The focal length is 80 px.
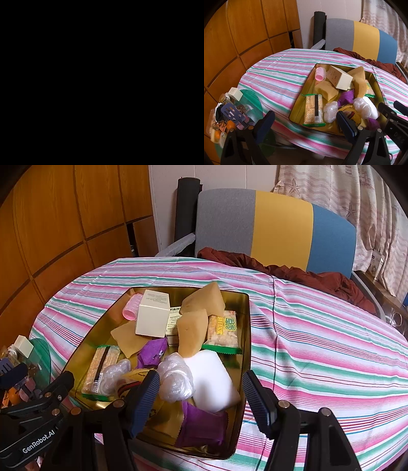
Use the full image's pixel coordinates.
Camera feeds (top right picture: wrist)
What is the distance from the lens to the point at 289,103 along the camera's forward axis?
0.879 feet

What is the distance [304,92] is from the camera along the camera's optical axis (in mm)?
251

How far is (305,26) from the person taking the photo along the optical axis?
1.050 meters

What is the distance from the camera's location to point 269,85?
0.347 m

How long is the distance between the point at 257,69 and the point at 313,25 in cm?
116.4

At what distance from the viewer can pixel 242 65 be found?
0.488 m

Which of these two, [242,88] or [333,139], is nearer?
[333,139]

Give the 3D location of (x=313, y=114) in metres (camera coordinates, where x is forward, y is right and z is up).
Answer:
(0.202, 0.021, -0.069)

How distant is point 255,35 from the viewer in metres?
0.490

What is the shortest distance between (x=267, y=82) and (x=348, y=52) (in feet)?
2.142

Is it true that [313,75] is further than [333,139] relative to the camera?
Yes

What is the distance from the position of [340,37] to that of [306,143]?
3.590ft

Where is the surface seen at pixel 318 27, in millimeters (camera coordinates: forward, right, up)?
(866, 185, 896)

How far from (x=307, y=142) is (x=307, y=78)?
0.200m

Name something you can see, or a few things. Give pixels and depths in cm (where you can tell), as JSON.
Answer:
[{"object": "small cream box", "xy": [235, 94]}, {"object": "green glass side table", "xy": [254, 101]}, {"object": "cracker pack", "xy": [314, 109], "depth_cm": 21.2}, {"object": "pink hair roller", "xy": [320, 75], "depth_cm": 30.7}, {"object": "gold metal tin", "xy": [301, 88]}]

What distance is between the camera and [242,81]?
1.366ft

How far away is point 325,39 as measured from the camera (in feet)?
2.891

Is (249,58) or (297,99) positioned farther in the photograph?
(249,58)
